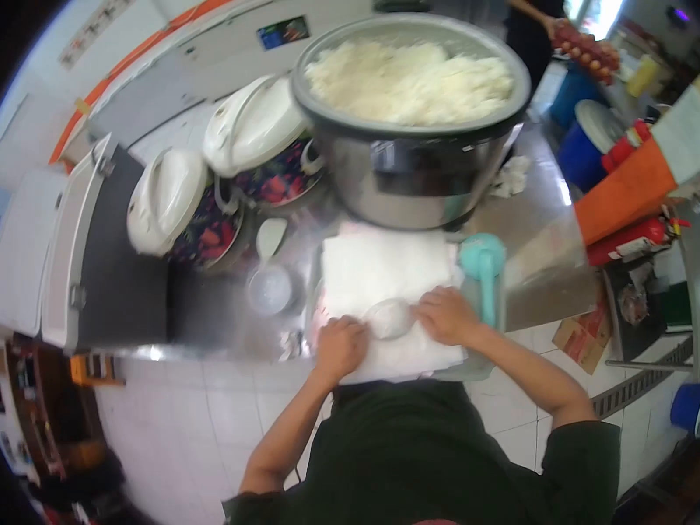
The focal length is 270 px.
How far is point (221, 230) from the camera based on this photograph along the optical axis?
0.558 m

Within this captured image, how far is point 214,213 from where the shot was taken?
19.77 inches

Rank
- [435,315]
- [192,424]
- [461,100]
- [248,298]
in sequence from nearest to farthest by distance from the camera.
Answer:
[461,100] → [435,315] → [248,298] → [192,424]

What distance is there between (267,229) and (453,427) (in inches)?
21.76

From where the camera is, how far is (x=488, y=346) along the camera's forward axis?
383 mm

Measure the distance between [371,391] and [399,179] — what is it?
35.5 cm

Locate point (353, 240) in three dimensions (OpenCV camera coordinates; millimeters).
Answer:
(7, -46, 561)

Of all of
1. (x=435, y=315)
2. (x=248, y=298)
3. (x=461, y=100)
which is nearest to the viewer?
(x=461, y=100)

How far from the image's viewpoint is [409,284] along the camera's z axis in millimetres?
530

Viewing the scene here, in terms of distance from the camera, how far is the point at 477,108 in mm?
267

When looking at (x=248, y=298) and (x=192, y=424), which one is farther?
(x=192, y=424)

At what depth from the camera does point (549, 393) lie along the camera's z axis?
0.937ft

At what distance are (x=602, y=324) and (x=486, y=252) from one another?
1.413 metres

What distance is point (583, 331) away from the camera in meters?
1.075

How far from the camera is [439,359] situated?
1.550ft

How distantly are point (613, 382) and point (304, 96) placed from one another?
2108mm

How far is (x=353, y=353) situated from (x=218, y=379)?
122.1 centimetres

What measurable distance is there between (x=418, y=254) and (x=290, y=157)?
321 millimetres

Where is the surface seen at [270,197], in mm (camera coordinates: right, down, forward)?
(-180, -148, 579)

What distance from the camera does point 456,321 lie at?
1.395 ft

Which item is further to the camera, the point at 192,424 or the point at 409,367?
the point at 192,424

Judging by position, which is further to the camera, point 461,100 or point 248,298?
point 248,298

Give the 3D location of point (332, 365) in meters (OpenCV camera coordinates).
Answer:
(-0.032, 0.172, 0.428)
